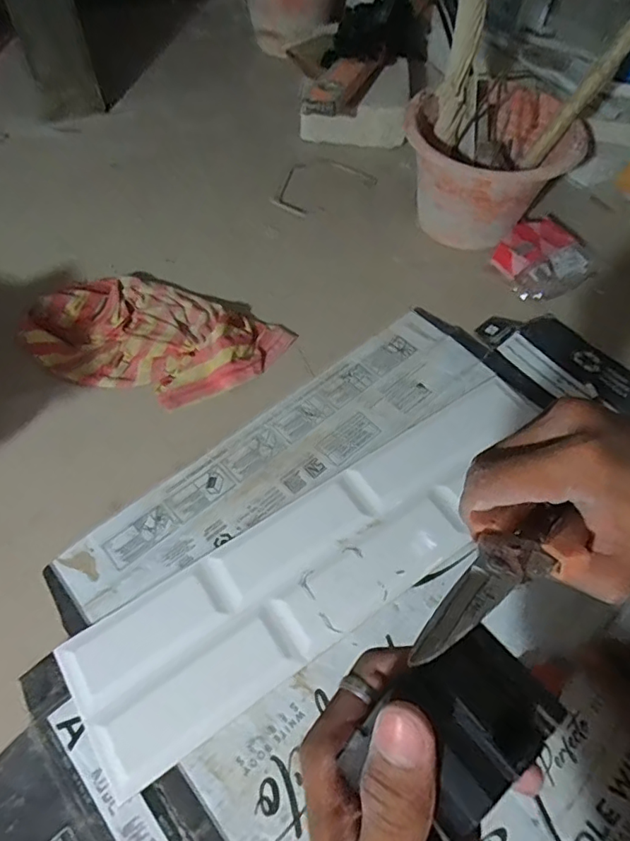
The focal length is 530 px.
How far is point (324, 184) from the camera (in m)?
0.883
